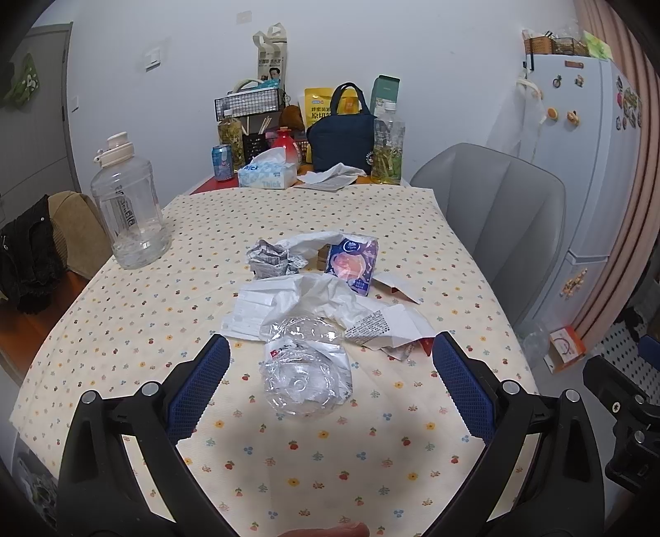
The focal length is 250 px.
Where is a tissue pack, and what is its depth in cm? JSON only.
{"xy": [351, 260], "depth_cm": 29.6}
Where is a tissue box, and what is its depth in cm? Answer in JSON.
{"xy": [258, 174], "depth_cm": 59.7}
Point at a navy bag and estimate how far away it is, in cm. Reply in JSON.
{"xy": [338, 139], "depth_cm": 67.6}
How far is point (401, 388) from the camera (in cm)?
20.3
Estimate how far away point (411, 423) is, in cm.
17.3
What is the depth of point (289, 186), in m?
0.631
